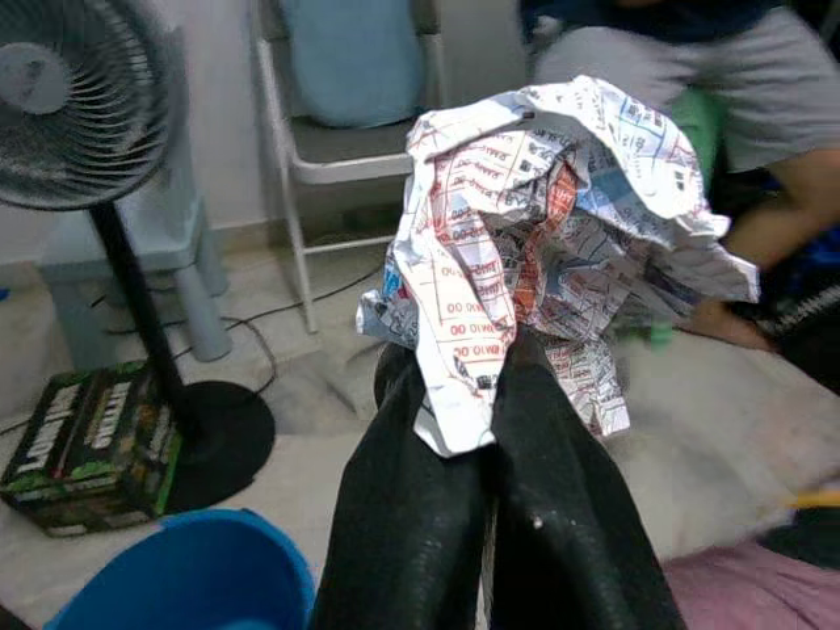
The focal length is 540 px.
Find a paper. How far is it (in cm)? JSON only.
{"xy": [558, 217], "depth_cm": 9.0}
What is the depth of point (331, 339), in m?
1.210
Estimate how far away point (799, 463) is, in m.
0.957
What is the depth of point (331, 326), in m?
1.245
